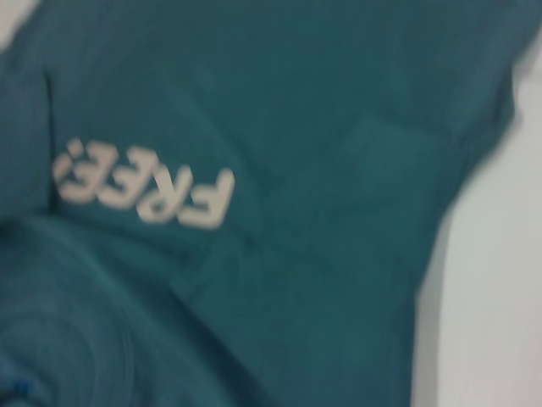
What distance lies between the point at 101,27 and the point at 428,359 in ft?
1.48

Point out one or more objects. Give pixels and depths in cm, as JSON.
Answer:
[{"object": "shirt", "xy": [339, 94], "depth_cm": 39.5}]

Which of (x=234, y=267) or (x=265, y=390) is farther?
(x=234, y=267)

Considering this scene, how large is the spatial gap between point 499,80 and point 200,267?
0.24 metres

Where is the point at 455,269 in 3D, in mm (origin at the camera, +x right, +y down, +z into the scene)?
(106, 38, 304)

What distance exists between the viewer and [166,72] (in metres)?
0.47

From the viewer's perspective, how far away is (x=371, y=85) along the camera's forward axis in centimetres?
39.0

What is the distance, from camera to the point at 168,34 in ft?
1.63

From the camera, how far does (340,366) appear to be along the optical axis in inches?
11.45

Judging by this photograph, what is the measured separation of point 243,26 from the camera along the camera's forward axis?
47.1 centimetres

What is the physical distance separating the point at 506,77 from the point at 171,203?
255 millimetres

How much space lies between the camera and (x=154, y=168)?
0.41m

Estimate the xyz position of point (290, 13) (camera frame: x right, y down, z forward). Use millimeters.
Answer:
(13, -170, 460)

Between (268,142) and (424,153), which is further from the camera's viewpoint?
(268,142)

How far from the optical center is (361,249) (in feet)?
1.06

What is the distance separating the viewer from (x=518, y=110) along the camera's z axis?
34.5 cm

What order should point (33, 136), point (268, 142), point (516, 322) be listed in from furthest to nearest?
1. point (33, 136)
2. point (268, 142)
3. point (516, 322)

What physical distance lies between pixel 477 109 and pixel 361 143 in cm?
8.0
